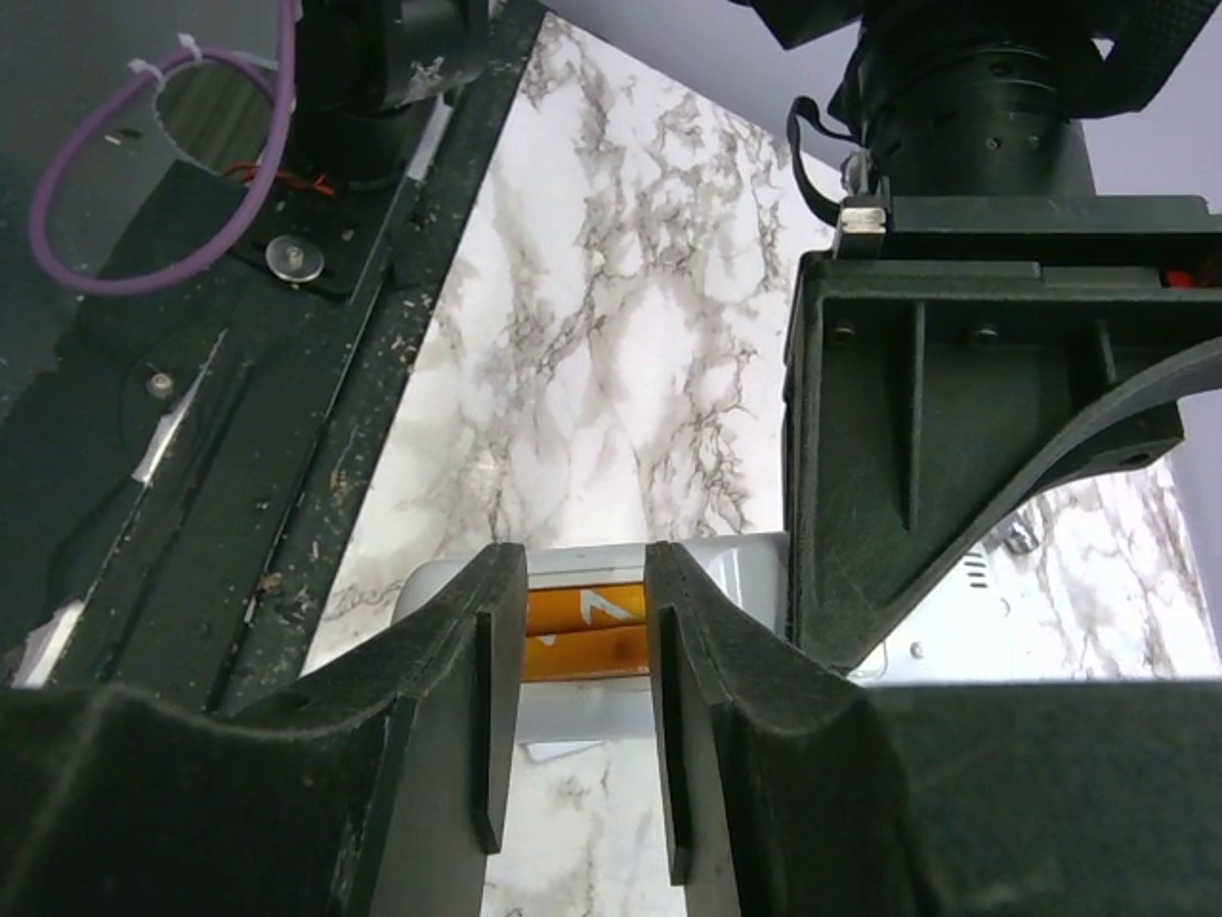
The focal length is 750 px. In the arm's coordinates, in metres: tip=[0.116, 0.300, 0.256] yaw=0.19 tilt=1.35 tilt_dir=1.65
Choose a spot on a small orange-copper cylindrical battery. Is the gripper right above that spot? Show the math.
Small orange-copper cylindrical battery: pixel (613, 650)
Where the gripper would land: (546, 590)
Error right in the picture ≈ 0.014 m
Error up in the picture ≈ -0.014 m
Picture right, in the arm's axes = (cos(yaw), sin(yaw)) = (cos(0.19), sin(0.19)) = (0.982, 0.189)
Picture up, in the arm's axes = (-sin(yaw), cos(yaw)) = (-0.189, 0.982)
Move = error right × picture right + error up × picture up = 0.014 × (0.982, 0.189) + (-0.014) × (-0.189, 0.982) = (0.016, -0.011) m
Target = tip + move = (0.116, 0.300) + (0.016, -0.011) = (0.132, 0.289) m
Distance to move = √(0.016² + (-0.011)²) = 0.019 m
Lined up (within 0.02 m)? 0.019 < 0.02, so yes
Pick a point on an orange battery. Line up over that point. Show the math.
Orange battery: pixel (566, 610)
Where the gripper would land: (546, 590)
Error right in the picture ≈ 0.004 m
Error up in the picture ≈ -0.004 m
Picture right, in the arm's axes = (cos(yaw), sin(yaw)) = (cos(0.19), sin(0.19)) = (0.982, 0.189)
Picture up, in the arm's axes = (-sin(yaw), cos(yaw)) = (-0.189, 0.982)
Move = error right × picture right + error up × picture up = 0.004 × (0.982, 0.189) + (-0.004) × (-0.189, 0.982) = (0.005, -0.003) m
Target = tip + move = (0.116, 0.300) + (0.005, -0.003) = (0.121, 0.297) m
Distance to move = √(0.005² + (-0.003)²) = 0.006 m
Lined up already (within 0.02 m)? 0.006 < 0.02, so yes
